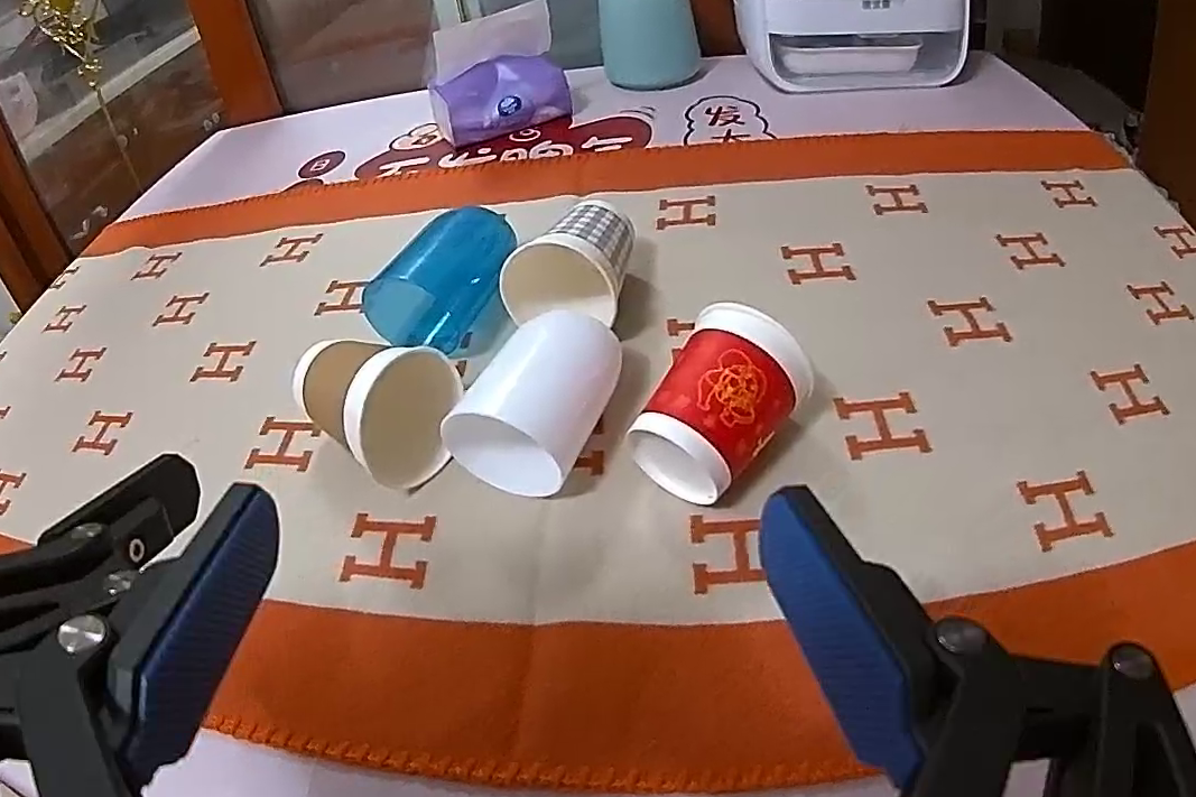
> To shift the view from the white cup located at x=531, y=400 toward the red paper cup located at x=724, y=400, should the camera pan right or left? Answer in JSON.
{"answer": "right"}
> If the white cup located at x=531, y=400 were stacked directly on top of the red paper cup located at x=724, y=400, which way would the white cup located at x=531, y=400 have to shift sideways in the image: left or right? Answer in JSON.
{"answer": "right"}
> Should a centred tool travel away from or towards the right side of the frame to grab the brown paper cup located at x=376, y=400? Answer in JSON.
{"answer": "away from"}
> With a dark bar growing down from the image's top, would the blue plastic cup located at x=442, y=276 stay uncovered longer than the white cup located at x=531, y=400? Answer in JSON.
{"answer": "no"}
